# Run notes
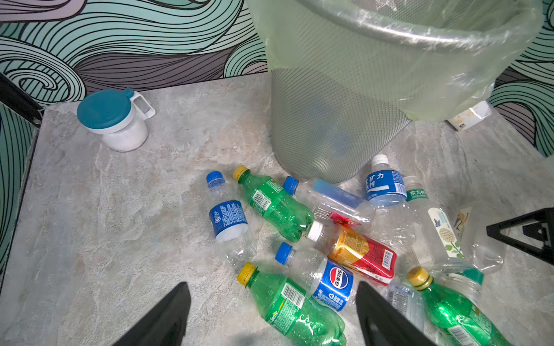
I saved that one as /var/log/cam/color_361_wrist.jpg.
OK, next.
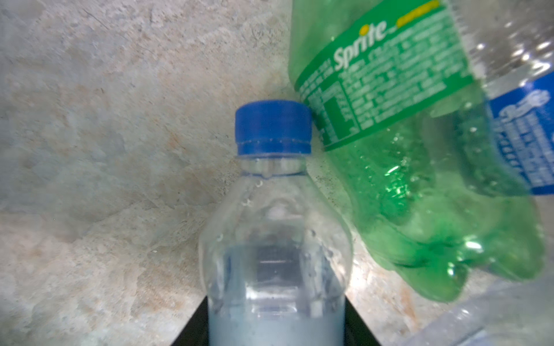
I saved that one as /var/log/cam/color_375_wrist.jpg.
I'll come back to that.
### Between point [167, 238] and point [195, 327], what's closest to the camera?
point [195, 327]

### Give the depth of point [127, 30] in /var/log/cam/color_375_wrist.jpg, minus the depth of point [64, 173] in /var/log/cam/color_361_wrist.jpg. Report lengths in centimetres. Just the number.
-26.2

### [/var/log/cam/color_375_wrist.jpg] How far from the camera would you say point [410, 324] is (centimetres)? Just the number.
12.6

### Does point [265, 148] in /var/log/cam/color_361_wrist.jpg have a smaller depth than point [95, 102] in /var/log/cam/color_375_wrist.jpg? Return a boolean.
False

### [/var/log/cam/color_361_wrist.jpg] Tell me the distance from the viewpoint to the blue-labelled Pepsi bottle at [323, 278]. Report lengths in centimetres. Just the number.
27.8

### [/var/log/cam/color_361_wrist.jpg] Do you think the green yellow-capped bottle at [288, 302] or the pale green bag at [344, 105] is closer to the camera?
pale green bag

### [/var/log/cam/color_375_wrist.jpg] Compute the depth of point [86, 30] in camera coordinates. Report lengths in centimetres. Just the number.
11.1

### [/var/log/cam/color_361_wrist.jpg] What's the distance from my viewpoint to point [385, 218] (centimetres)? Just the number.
37.4

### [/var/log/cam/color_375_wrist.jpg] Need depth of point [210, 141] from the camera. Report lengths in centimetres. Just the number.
11.7

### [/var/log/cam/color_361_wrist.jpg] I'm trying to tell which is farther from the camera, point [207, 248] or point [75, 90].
point [75, 90]

